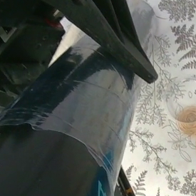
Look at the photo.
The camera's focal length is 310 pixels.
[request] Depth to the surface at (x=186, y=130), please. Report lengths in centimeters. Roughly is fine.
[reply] Maybe 40 centimeters.
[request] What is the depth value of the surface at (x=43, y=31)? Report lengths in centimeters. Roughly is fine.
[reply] Looks like 24 centimeters.
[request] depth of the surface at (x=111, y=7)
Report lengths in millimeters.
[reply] I'd estimate 217 millimeters.
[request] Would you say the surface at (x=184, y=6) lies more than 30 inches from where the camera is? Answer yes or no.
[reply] no
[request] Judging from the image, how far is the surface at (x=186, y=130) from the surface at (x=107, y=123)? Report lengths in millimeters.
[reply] Roughly 282 millimeters in a straight line.
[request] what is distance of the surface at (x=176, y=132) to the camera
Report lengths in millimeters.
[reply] It's roughly 405 millimeters from the lens.
